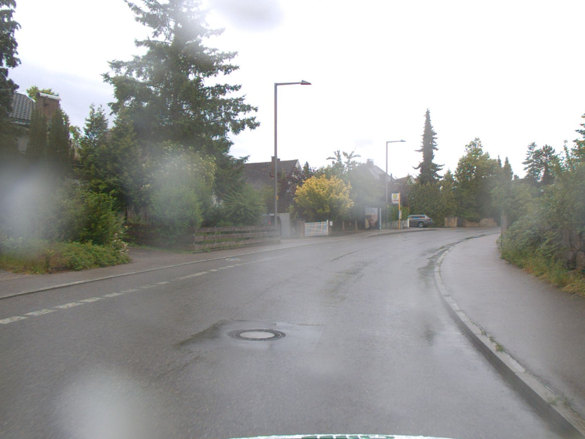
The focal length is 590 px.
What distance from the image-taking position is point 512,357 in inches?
243

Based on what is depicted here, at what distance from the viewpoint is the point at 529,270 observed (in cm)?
1431

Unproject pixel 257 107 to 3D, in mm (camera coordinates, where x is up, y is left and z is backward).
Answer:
(5817, 1892, -32224)

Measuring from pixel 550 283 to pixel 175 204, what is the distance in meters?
14.3

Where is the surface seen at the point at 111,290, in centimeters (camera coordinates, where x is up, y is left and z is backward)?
(-130, 349, -1154)

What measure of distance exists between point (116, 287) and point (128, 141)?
15054mm

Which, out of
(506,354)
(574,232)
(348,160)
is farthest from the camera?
(348,160)

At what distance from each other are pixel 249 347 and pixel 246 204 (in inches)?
866

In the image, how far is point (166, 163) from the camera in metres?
25.9

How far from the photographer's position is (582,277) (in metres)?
11.6

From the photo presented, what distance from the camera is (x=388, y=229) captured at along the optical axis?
173ft

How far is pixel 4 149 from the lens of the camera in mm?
20275

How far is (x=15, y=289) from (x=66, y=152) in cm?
1792

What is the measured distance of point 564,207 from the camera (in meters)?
12.6

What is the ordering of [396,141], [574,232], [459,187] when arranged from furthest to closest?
1. [459,187]
2. [396,141]
3. [574,232]

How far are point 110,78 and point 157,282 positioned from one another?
19206 mm

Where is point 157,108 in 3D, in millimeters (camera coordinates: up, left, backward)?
(5396, 6887, -30519)

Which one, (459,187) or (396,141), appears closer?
(396,141)

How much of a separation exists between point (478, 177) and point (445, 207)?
847 centimetres

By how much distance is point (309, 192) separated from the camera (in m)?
44.8

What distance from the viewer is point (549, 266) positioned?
13.1m

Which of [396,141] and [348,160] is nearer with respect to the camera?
[348,160]

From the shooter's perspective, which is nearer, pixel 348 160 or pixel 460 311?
pixel 460 311
